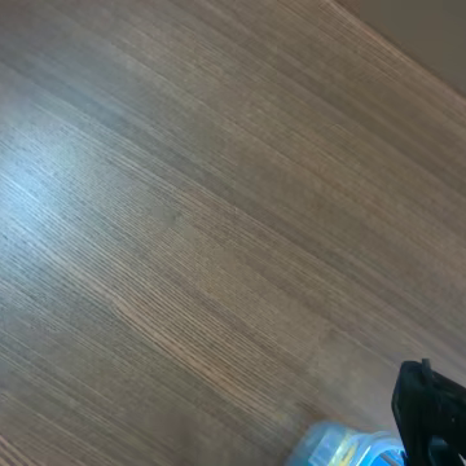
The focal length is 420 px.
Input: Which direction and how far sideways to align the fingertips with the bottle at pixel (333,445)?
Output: From here, 11.1 centimeters to the right.
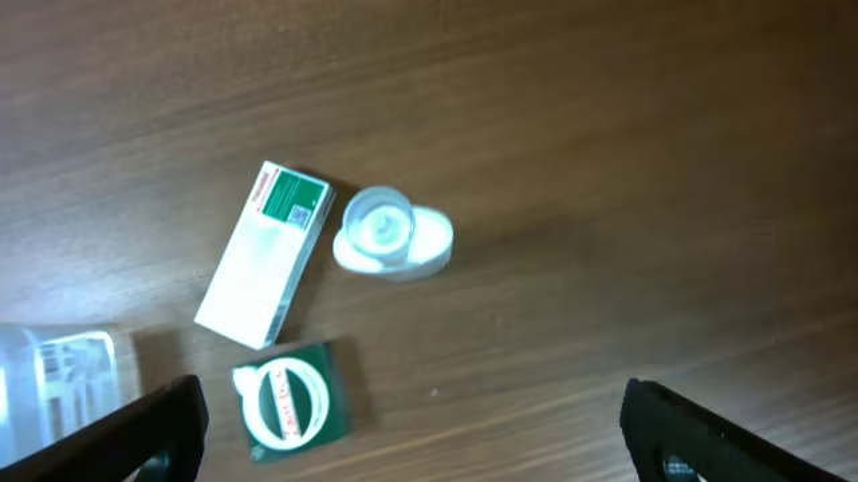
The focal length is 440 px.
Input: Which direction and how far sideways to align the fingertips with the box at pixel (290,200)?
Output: From here, 9.3 centimeters to the left.
